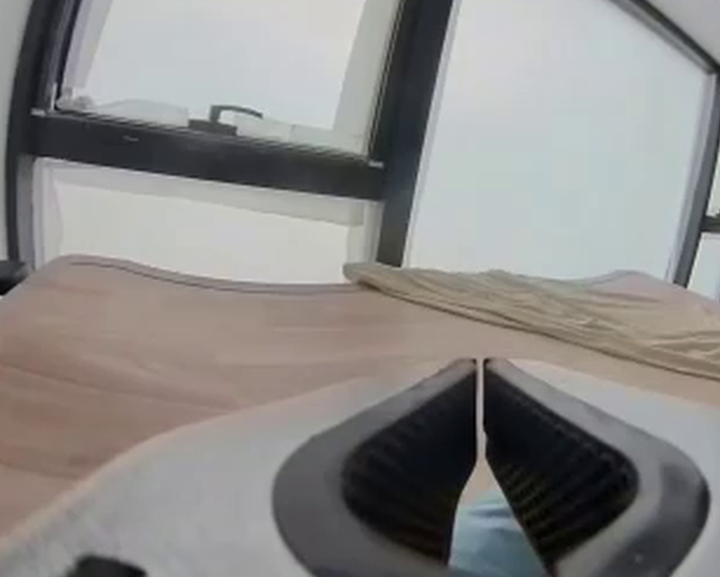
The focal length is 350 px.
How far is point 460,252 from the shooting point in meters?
1.115

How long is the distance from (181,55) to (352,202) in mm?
573

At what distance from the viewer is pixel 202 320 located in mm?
478

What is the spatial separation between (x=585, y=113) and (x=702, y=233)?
1.155 meters

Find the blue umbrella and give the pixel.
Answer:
(481, 547)

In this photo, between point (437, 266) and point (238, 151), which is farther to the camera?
point (437, 266)

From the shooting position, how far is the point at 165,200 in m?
0.859

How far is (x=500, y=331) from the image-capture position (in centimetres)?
53.3

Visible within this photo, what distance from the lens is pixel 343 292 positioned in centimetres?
62.0

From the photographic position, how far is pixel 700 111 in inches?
44.18

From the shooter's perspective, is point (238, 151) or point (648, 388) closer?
point (648, 388)

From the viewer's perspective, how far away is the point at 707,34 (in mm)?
764

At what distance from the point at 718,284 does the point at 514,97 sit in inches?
92.96

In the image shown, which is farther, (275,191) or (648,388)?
(275,191)

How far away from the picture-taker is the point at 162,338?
1.392ft

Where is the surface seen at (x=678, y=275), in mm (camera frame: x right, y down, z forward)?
(1705, 39, 1455)

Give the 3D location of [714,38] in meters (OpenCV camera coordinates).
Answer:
(1.529, -1.043, 0.773)

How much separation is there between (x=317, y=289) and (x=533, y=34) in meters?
1.030
